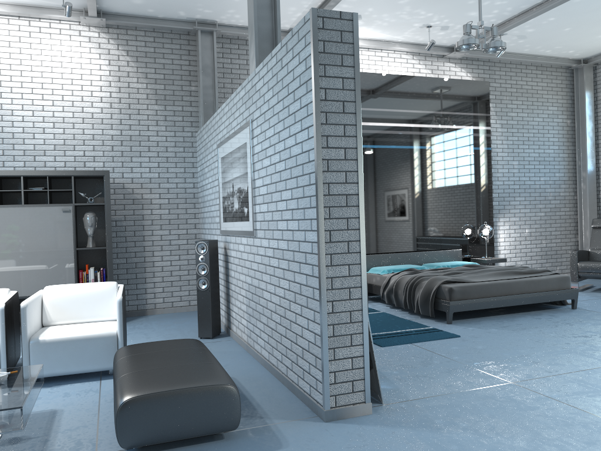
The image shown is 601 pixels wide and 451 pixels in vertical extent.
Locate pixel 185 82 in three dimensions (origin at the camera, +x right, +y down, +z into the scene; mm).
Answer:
(-1612, -2007, 7310)

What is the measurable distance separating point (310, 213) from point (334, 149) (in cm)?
42

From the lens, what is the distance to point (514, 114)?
9.29 meters

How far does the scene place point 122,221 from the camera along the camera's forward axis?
23.0 feet

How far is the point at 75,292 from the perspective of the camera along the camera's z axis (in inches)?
186

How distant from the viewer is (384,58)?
8.40 meters

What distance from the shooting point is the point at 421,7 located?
694 centimetres

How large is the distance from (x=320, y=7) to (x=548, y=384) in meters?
5.24

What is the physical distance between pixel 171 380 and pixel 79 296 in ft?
7.25

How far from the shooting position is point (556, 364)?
13.7ft

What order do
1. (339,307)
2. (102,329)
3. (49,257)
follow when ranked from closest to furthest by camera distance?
(339,307)
(102,329)
(49,257)

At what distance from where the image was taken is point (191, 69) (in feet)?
24.1

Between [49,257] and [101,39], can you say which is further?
[101,39]

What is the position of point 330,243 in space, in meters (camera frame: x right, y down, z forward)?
(0.18, 0.11, 3.17)

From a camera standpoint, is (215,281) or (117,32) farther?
(117,32)

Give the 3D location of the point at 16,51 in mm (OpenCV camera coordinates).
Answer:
(-3592, -2203, 6588)

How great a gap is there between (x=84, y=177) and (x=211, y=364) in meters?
4.14

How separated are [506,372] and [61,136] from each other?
5.90 metres

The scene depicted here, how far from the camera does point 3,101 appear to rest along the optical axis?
654 centimetres

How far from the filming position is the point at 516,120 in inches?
366

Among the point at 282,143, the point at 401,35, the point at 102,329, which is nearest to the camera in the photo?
the point at 282,143

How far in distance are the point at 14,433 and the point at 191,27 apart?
563 centimetres
